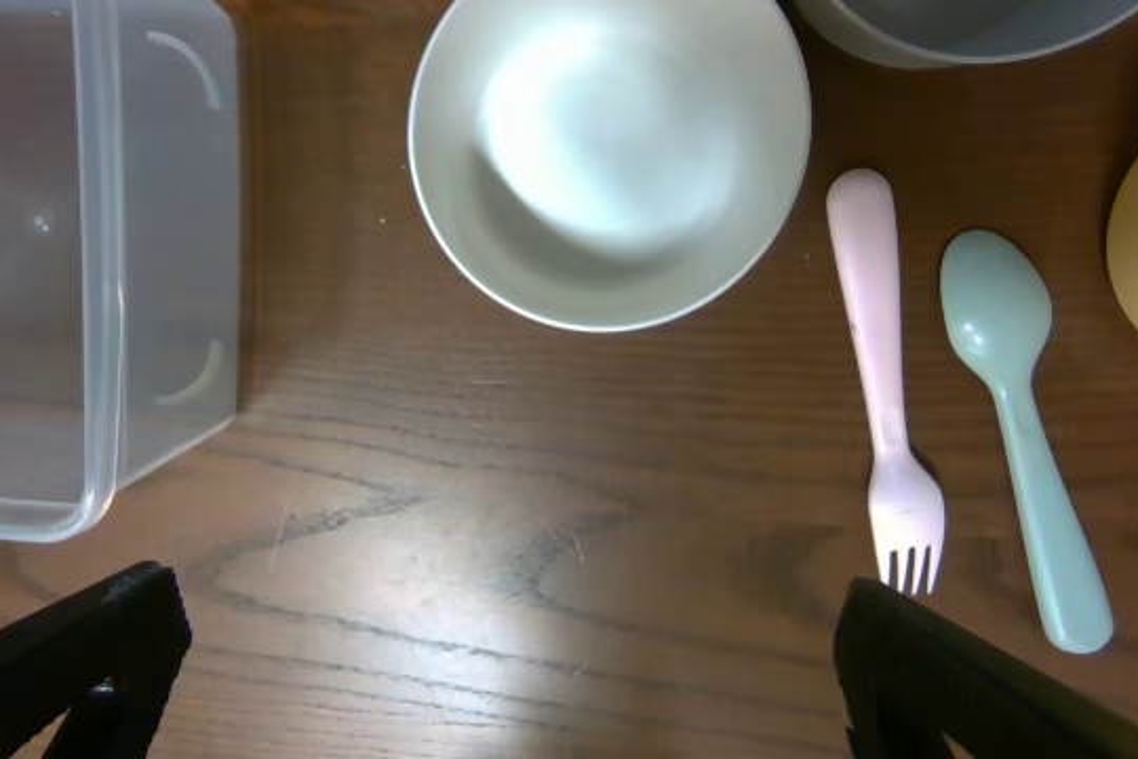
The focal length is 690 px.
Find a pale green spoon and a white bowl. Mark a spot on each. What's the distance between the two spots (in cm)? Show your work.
Pale green spoon: pixel (995, 296), depth ≈ 23.2 cm
White bowl: pixel (612, 117), depth ≈ 24.4 cm
Offset in the image plane ≈ 14.5 cm
Depth offset = 24.4 - 23.2 = 1.2 cm
Total distance = √(offset in the image plane² + depth offset²) = √(14.5² + 1.2²) = 14.5 cm
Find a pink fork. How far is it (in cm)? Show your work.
Pixel: (907, 504)
Edges: (858, 172), (918, 591)
Apparent size = √((918 - 858)² + (591 - 172)²) = 423 px
True size ≈ 15.6 cm
Distance = focal length · true size / apparent size = 690 · 15.6 / 423 = 25.4 cm
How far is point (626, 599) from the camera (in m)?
0.271
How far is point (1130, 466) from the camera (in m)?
0.242
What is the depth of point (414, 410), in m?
0.271
